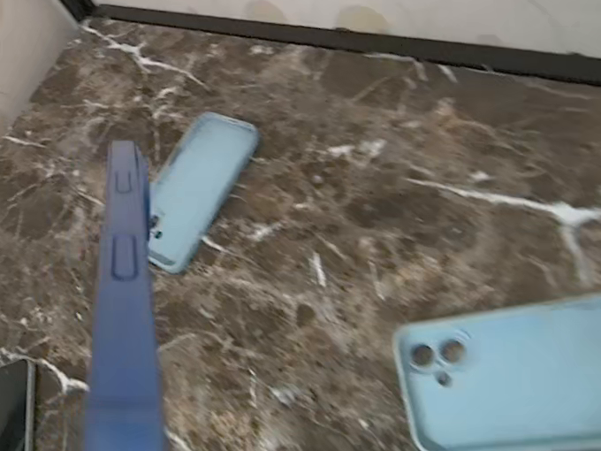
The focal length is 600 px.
- Point (152,103) or point (513,79): which one is farther away from the camera?
- point (152,103)
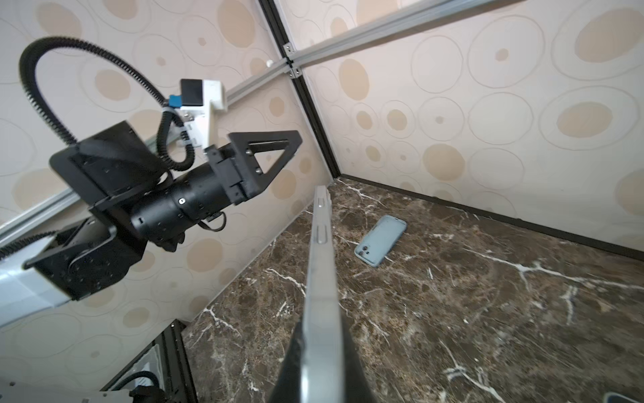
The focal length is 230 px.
- Point (534,153) or point (159,368): which one is farther away from the camera?
- point (159,368)
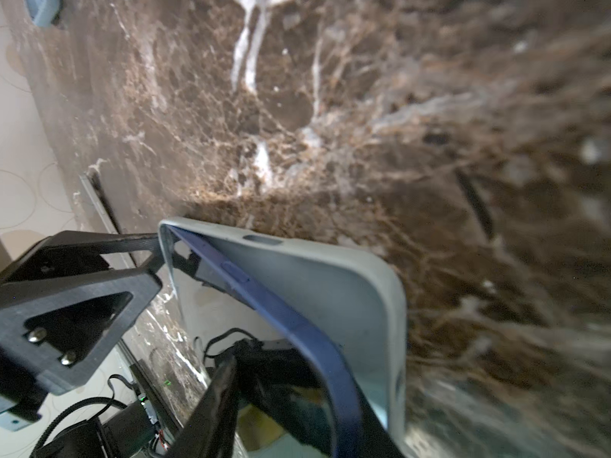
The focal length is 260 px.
- Point (53,198) or point (104,437): which one is farther away from the camera?
- point (53,198)
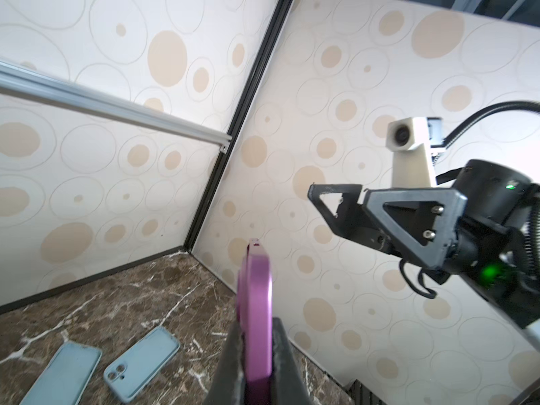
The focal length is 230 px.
- Point (39,92) or point (266,352): which one is farther away from the camera?
- point (39,92)
